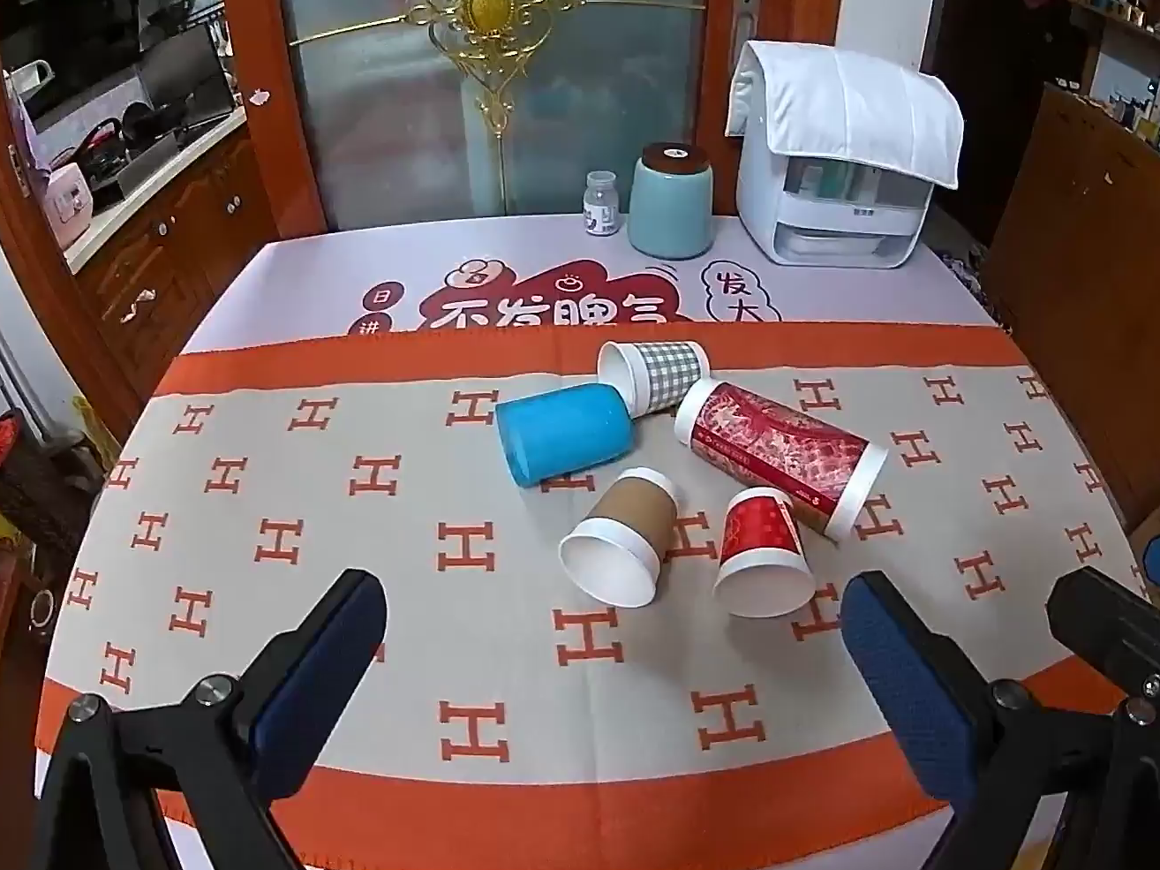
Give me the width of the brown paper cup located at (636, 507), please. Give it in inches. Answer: around 2.5 inches
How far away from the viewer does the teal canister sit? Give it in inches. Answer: around 25.5 inches
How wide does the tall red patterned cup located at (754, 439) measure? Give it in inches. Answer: around 2.7 inches
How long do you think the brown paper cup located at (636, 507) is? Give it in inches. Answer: around 4.2 inches
